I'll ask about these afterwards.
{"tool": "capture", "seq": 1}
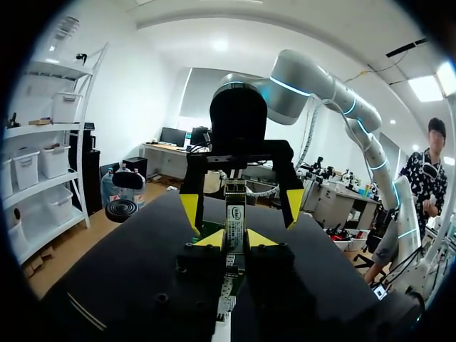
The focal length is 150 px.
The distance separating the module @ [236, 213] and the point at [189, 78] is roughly 3.633 m.
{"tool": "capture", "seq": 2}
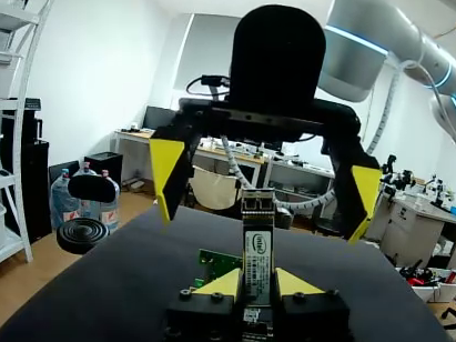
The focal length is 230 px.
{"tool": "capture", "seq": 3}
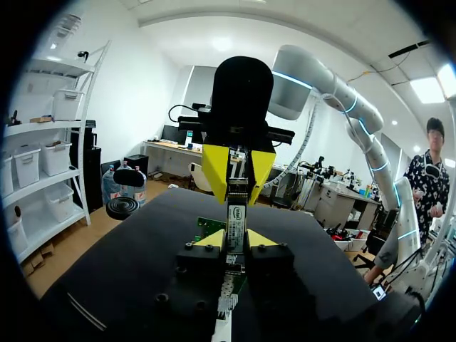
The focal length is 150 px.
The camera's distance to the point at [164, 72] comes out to 2.237 m.
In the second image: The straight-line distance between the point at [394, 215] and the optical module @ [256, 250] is 2.163 m.
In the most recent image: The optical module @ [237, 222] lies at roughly 0.105 m from the camera.
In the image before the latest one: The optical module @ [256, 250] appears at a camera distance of 0.106 m.
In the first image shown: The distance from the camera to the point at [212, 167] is 0.183 m.
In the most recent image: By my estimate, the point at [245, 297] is 0.206 m from the camera.
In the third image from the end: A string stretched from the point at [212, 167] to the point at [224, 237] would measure 0.099 m.
